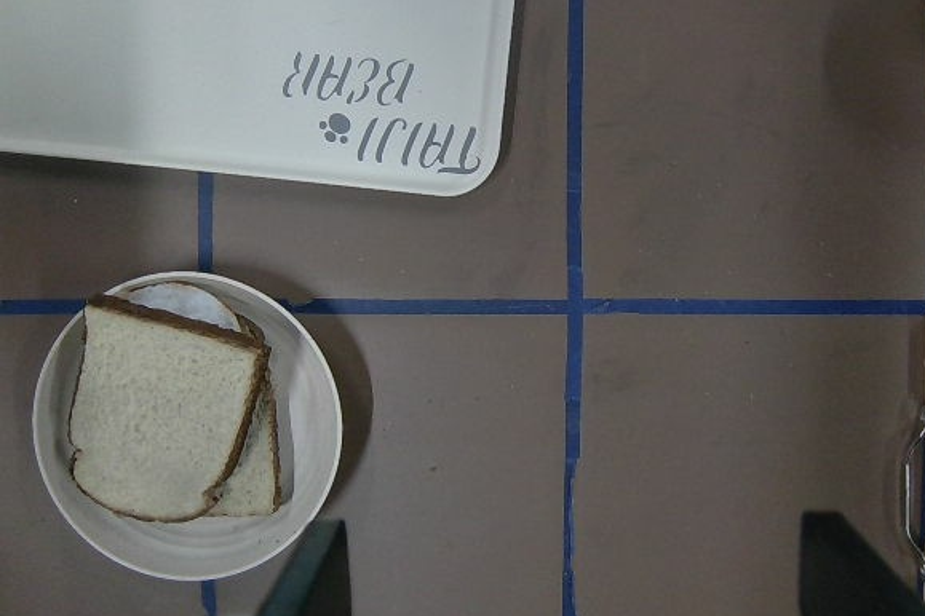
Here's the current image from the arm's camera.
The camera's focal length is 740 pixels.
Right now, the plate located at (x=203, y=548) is 0.42 meters from the gripper tips.
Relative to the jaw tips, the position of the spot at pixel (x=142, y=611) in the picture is lower.
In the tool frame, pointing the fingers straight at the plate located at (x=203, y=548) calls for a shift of 0.22 meters left and 0.17 meters down.
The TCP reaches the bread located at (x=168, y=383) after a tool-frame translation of 0.22 meters left, 0.05 meters down and 0.29 meters forward.
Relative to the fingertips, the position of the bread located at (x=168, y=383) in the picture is higher.
